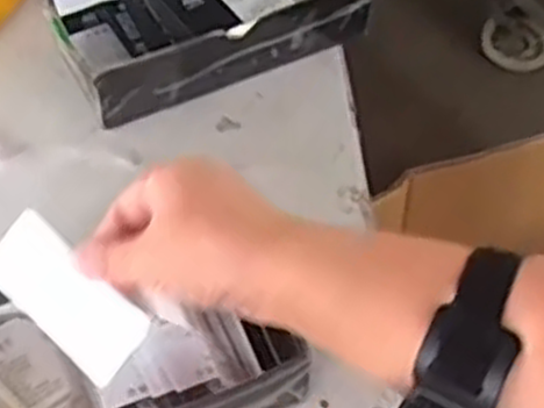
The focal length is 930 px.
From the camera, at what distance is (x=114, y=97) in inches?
24.88

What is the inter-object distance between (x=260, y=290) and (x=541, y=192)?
73.5 centimetres

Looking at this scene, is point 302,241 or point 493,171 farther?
point 493,171

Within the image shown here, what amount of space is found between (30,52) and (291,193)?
0.808ft

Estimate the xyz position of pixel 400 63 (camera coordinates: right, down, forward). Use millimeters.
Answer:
(270, -297, 1981)

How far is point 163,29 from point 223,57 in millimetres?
56

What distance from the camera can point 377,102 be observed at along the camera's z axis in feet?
6.71

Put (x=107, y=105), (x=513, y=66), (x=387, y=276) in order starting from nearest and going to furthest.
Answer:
(x=387, y=276) < (x=107, y=105) < (x=513, y=66)

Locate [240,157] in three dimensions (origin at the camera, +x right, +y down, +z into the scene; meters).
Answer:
(-0.022, -0.032, 0.640)

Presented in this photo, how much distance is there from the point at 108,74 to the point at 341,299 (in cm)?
29.1

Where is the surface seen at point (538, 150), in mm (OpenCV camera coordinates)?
(291, -59, 1036)

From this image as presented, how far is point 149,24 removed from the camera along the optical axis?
2.241 ft

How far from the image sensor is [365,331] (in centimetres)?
40.5

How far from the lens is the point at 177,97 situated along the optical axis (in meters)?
0.67

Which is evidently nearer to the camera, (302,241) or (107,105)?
(302,241)

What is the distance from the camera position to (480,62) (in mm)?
1961

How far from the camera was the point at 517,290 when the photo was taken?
38.6cm

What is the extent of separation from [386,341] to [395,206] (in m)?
0.60

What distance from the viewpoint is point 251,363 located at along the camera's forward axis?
0.51m

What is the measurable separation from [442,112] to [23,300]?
5.436ft

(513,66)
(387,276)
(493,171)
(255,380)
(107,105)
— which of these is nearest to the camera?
(387,276)

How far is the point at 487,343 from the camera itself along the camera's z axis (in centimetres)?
37.5

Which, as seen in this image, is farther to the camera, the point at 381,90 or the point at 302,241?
the point at 381,90
